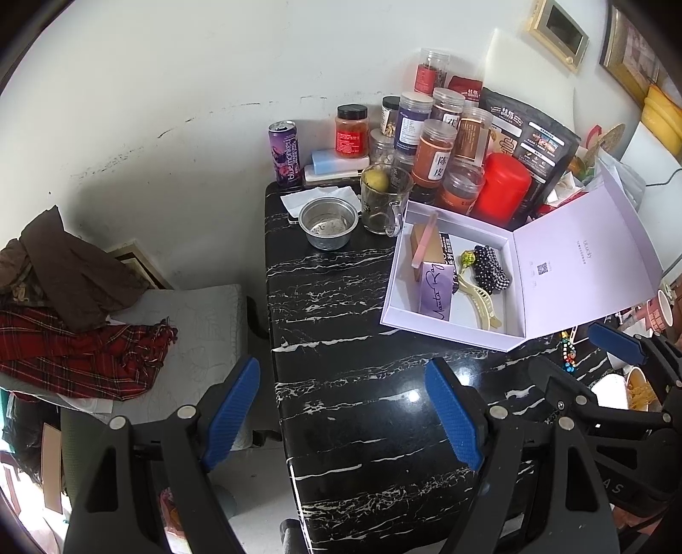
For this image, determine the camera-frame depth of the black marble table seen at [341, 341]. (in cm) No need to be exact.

38 cm.

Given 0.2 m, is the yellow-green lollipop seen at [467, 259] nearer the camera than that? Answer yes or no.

No.

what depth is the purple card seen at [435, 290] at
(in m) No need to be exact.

0.37 m.

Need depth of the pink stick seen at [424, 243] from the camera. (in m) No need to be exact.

0.40 m.

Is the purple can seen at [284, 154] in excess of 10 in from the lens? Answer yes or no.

Yes.

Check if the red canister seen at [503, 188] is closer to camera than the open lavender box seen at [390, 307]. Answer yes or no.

No.

